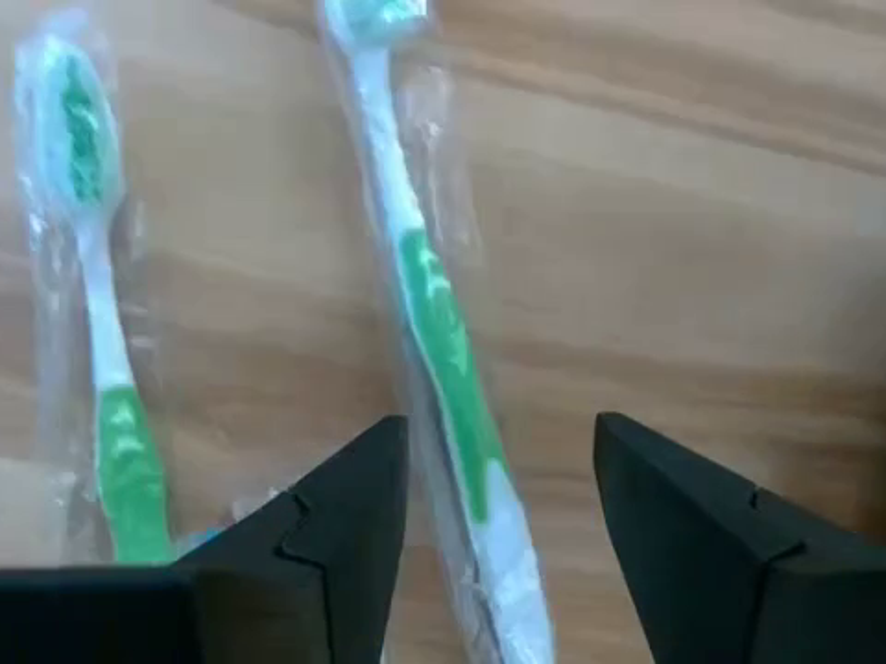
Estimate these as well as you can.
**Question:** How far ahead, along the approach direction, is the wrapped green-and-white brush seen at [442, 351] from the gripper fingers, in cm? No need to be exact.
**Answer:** About 2 cm.

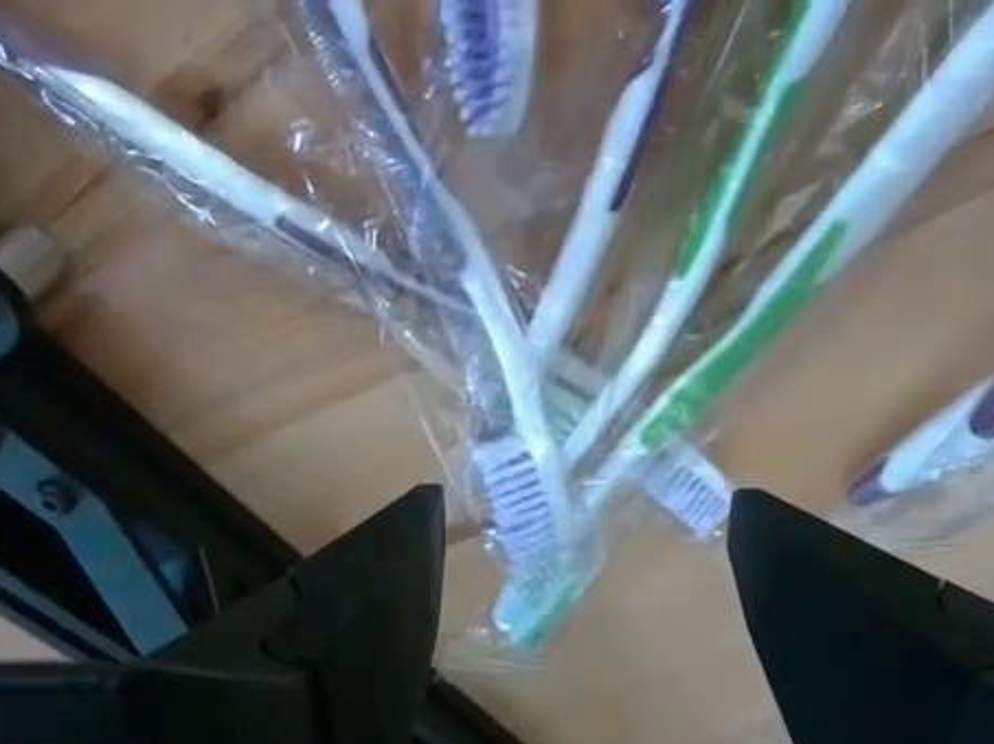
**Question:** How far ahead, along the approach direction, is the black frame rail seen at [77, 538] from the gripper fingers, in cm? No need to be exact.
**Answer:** About 4 cm.

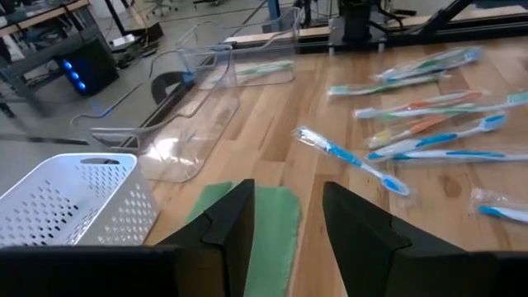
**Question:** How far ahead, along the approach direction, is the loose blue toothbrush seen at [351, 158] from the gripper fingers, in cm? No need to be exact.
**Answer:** About 28 cm.

